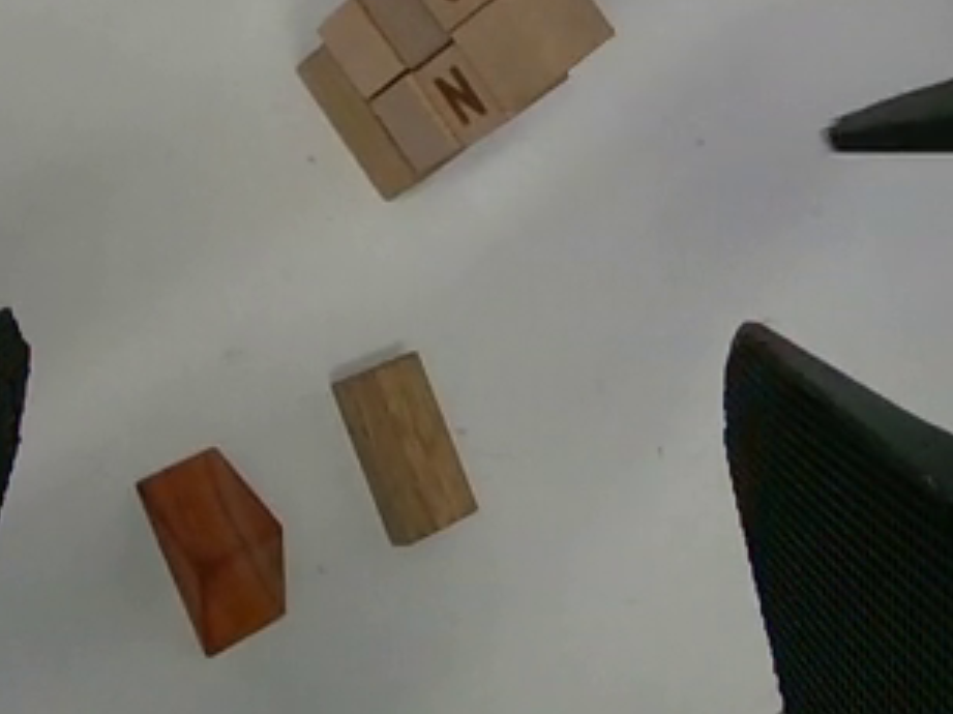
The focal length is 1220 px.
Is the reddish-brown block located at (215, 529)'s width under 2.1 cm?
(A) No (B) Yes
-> (A)
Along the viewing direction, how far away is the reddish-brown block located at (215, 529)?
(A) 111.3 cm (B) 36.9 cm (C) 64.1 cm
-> (B)
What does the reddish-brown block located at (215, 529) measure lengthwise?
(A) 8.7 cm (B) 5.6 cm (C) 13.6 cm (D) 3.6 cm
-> (B)
